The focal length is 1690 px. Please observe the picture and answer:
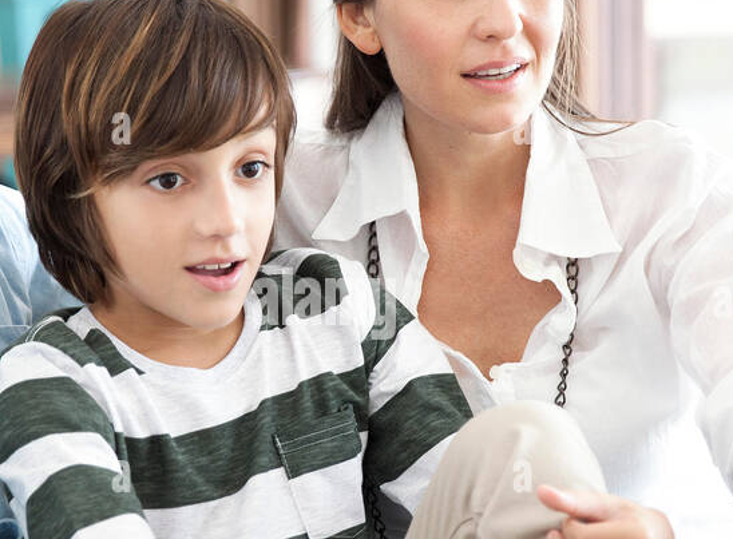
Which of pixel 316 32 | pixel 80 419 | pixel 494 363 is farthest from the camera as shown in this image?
pixel 316 32

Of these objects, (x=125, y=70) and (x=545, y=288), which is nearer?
(x=125, y=70)

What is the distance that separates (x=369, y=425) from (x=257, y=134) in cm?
26

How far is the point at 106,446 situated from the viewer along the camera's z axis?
124 centimetres

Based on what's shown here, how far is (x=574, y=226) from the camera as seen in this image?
60.8 inches

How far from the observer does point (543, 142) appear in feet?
5.29

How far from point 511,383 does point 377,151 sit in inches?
11.0

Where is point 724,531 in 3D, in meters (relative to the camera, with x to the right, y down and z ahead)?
(0.33, 0.24, 1.54)

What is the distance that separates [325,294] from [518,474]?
1.07 ft

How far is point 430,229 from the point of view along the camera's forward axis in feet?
5.38

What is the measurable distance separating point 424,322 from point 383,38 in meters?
0.28

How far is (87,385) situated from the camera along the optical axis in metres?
1.30

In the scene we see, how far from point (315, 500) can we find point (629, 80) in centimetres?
319

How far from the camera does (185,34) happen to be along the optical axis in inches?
53.1

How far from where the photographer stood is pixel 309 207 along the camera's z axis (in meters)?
1.67

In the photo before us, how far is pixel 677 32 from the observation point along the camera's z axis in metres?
4.32

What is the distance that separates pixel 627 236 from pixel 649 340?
10 centimetres

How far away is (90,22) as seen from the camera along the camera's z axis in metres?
1.38

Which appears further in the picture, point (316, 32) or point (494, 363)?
point (316, 32)

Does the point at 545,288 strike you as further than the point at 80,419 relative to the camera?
Yes

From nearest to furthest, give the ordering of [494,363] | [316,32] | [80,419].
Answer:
[80,419], [494,363], [316,32]

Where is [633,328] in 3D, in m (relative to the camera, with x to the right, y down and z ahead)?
(0.24, 0.05, 1.55)

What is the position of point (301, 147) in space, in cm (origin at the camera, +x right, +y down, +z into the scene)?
(-7, -12, 172)
